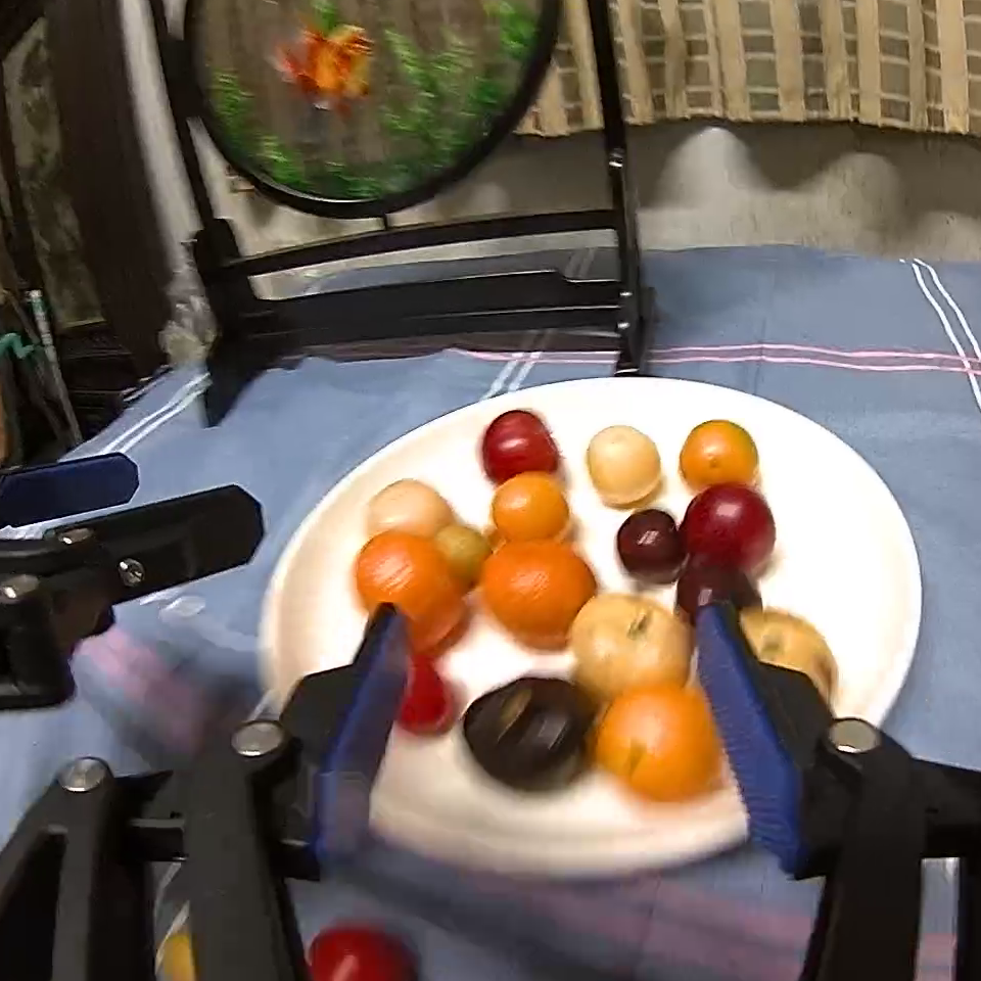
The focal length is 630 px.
[request] Is the dark purple fruit at 647,543 narrow enough to fit between fingers with a 60mm opening?
[reply] Yes.
[request] Direction check: does moving the white plate at 846,556 to the dark purple fruit at 647,543 mean going left or right in the image?
[reply] left
[request] Is the white plate at 846,556 to the left or right of the red fruit at 516,440 in the image?
[reply] right
